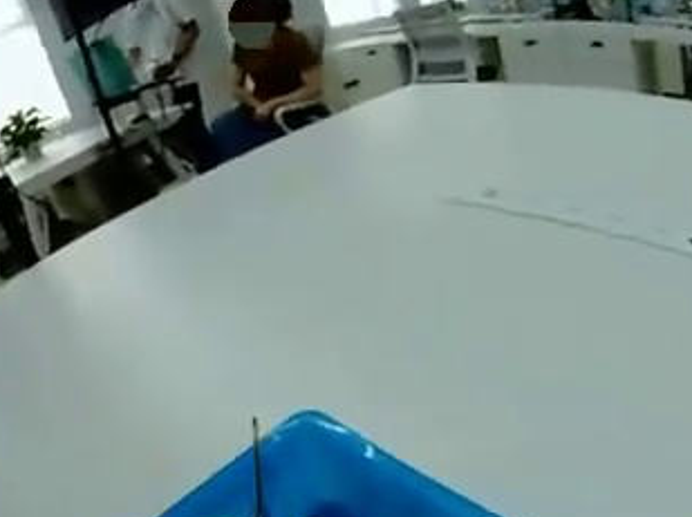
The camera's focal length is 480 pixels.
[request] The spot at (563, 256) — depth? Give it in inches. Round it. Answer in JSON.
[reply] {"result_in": 13}
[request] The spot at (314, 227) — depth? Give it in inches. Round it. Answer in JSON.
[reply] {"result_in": 18}
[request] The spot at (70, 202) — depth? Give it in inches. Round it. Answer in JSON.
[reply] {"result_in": 97}
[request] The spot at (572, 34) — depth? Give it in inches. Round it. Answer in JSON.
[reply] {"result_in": 79}
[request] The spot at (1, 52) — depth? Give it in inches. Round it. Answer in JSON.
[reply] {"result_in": 119}
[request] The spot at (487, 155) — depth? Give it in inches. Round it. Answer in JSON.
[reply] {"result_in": 21}
